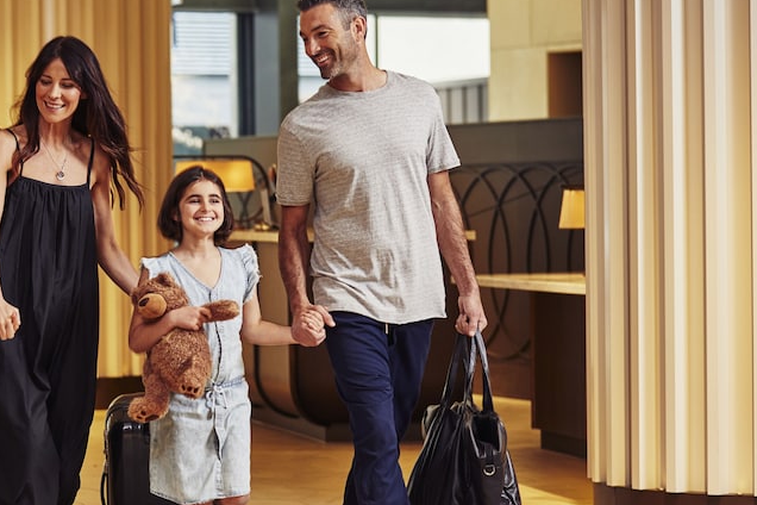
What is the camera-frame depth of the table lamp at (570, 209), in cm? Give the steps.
Edge pixels: (572, 187), (572, 230)
Physical span across the line of sight ~ 24.2 cm
Span in pixels = 230 - 187 = 43 px
Focal length ~ 1640 px
Depth = focal length * physical span / span in pixels = 1640 * 24.2 / 43 = 923.0 cm
